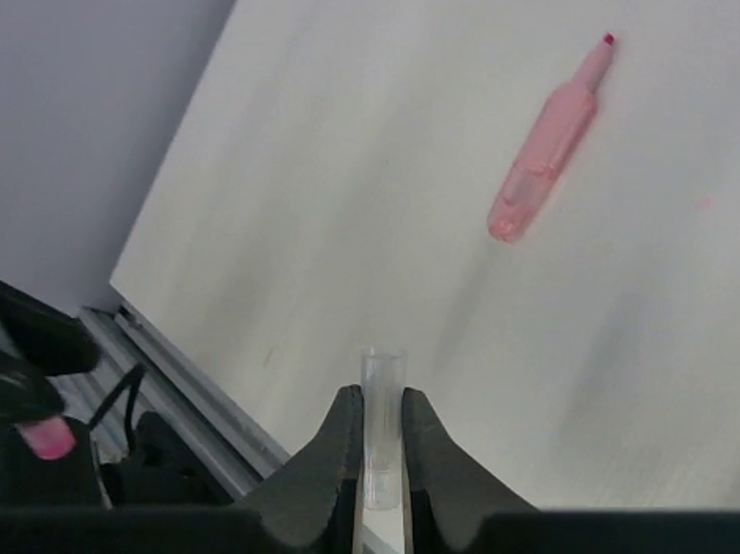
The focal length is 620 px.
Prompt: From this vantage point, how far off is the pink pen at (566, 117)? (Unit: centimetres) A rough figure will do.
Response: 31 centimetres.

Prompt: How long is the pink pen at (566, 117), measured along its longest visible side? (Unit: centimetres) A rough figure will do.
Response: 12 centimetres.

